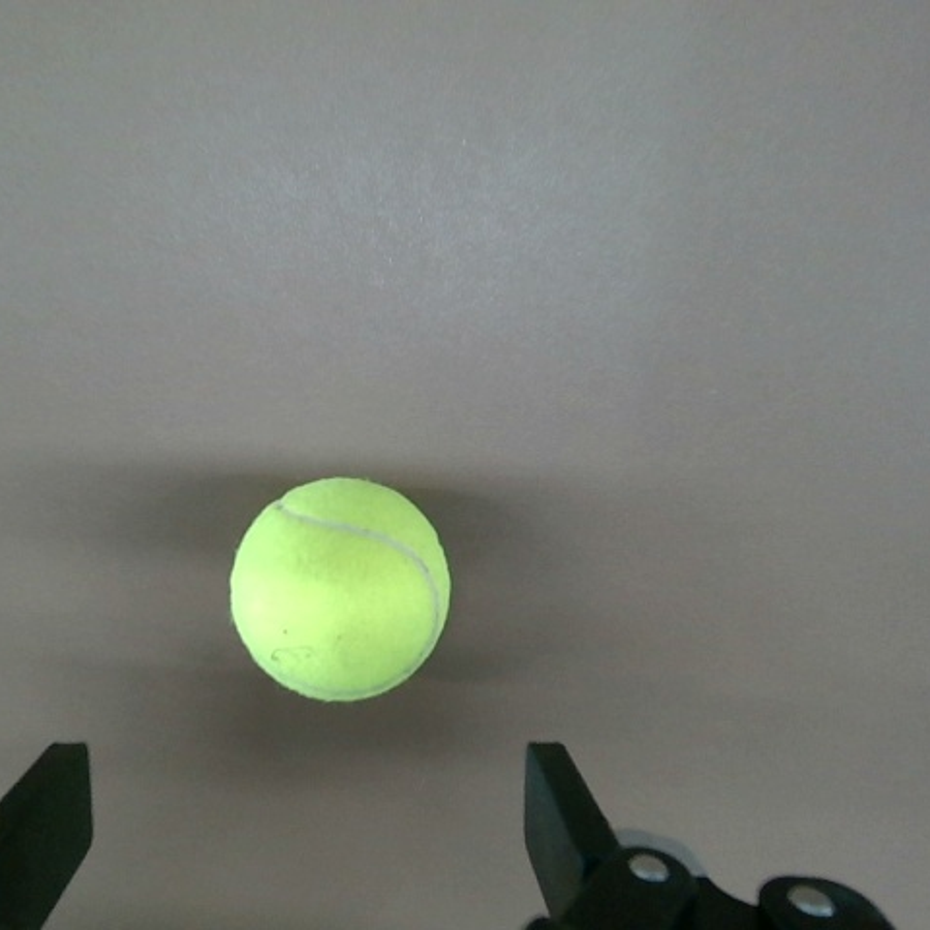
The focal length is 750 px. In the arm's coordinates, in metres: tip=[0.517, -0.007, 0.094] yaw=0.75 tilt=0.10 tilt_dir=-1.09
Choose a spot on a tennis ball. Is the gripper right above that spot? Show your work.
Tennis ball: at (340, 580)
Going straight down, the gripper lands at: (325, 661)
Error right in the image ≈ 0.005 m
Error up in the image ≈ 0.024 m
Image right, in the arm's axes = (cos(yaw), sin(yaw)) = (cos(0.75), sin(0.75)) = (0.732, 0.682)
Image up, in the arm's axes = (-sin(yaw), cos(yaw)) = (-0.682, 0.732)
Move = error right × image right + error up × image up = 0.005 × (0.732, 0.682) + 0.024 × (-0.682, 0.732) = (-0.013, 0.021) m
Target = tip + move = (0.517, -0.007) + (-0.013, 0.021) = (0.504, 0.014) m
Distance to move = √((-0.013)² + 0.021²) = 0.025 m
Lined up (within 0.02 m)? 0.025 ≥ 0.02, so no
